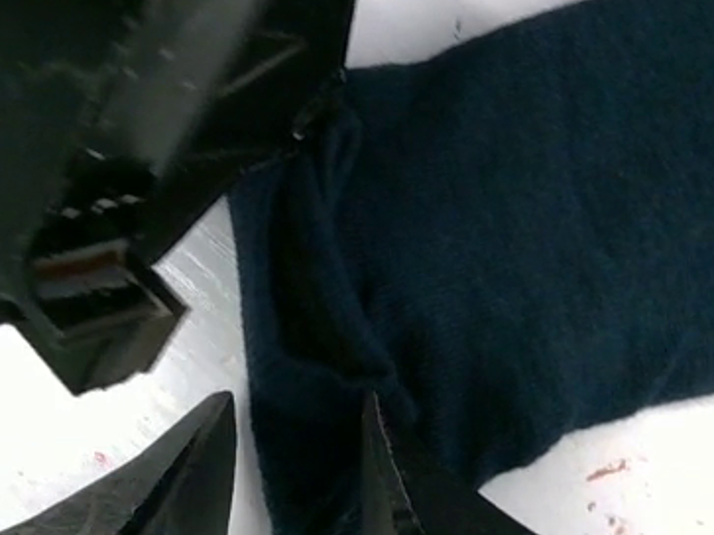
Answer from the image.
* **the navy sock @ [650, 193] horizontal side vs hand:** right
* **the navy sock forward offset from the fingertips along the gripper's pointing direction:** 3.6 cm
